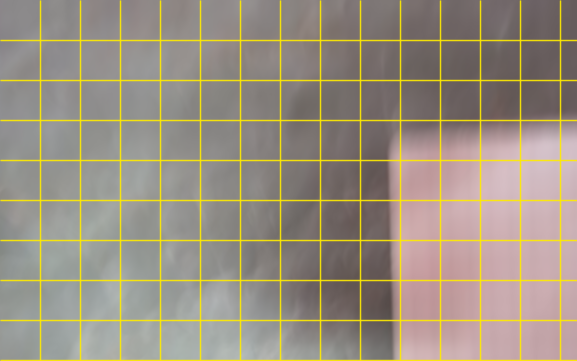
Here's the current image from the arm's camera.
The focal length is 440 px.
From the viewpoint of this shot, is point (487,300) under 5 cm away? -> no
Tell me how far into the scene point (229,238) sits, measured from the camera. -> about 14.1 cm
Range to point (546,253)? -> about 11.7 cm
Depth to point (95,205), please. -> about 15.5 cm
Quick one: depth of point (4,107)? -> about 16.7 cm
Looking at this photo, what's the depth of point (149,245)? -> about 14.9 cm
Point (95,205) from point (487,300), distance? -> about 13.0 cm
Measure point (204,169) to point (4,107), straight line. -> about 8.5 cm
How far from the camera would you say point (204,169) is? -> about 14.4 cm
